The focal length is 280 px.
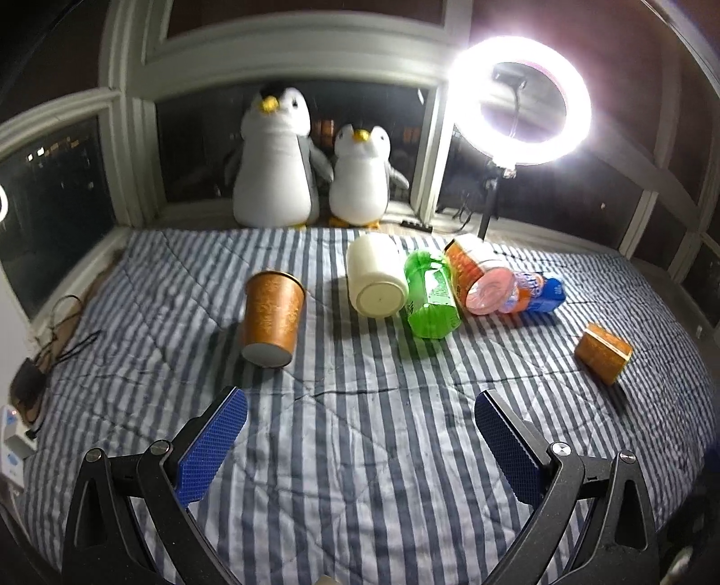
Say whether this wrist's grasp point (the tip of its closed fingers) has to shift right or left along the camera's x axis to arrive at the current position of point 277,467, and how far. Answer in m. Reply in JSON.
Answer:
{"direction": "left", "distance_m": 0.073}

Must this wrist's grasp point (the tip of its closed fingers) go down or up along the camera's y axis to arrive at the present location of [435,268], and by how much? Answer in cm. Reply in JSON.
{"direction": "up", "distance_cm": 8.5}

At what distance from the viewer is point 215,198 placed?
0.61 meters

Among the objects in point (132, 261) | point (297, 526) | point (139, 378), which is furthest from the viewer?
point (132, 261)

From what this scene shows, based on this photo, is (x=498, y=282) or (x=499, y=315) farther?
(x=499, y=315)

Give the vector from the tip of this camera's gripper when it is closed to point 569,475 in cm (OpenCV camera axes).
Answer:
(6.1, 1.5, -7.9)

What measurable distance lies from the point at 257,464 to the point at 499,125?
0.66 m

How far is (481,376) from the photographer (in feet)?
0.99

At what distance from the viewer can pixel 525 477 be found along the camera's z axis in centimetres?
6.5

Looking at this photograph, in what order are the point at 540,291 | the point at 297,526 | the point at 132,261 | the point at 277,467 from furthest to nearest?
the point at 132,261 → the point at 540,291 → the point at 277,467 → the point at 297,526

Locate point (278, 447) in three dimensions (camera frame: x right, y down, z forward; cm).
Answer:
(-7.5, 12.8, 22.1)

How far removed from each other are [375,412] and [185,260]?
40.3 centimetres

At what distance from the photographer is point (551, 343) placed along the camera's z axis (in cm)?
35.5

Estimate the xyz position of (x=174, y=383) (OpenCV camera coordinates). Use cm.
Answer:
(-20.8, 8.6, 24.9)

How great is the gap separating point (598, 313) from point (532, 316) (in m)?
0.22

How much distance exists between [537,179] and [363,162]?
51.6 centimetres

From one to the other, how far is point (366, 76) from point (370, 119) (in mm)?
106

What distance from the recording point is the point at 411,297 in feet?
1.12

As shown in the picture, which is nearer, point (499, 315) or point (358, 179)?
point (499, 315)

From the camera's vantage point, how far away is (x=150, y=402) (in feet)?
0.74

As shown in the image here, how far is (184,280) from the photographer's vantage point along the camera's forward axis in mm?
376

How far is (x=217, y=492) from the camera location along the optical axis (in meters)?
0.18

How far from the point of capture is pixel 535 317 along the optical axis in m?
0.39

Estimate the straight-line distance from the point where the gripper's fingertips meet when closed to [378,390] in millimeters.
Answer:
160

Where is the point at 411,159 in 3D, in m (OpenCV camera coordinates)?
(0.118, -0.346, 0.581)

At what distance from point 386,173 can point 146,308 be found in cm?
49.3

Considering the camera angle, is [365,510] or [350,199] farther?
[350,199]
